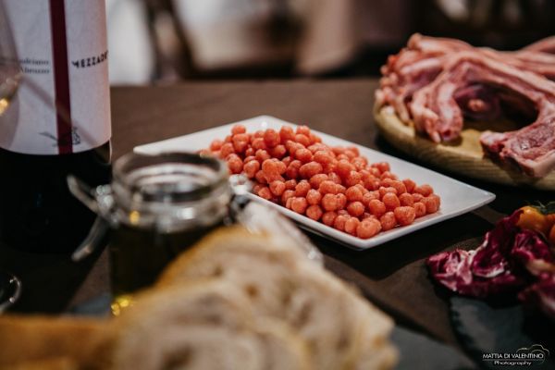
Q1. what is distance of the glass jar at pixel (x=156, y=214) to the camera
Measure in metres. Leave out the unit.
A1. 0.566

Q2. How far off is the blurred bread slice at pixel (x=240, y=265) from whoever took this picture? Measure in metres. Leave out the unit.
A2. 0.526

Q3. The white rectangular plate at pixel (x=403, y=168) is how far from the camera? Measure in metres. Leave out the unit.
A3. 0.853

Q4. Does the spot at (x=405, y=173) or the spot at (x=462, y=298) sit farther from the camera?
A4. spot at (x=405, y=173)

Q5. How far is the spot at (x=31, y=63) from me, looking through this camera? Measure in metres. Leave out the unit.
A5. 0.646

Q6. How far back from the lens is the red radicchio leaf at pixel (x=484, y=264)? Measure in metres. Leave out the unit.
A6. 0.689

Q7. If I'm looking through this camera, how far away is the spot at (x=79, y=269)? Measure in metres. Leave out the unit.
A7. 0.684

